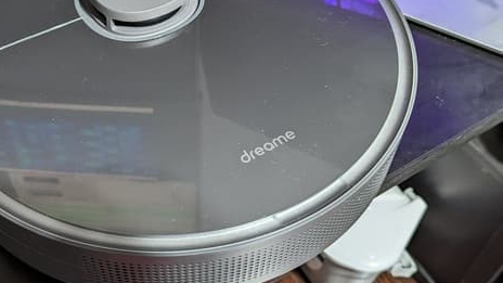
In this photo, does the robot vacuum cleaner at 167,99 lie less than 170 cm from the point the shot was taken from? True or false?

true

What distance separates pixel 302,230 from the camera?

67.3 cm

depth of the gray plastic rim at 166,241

65.5 cm

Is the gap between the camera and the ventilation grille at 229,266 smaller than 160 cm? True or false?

true

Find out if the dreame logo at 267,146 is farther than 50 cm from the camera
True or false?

true

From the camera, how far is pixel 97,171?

69.7 cm

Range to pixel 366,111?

72.5 cm

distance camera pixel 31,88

75.0 cm

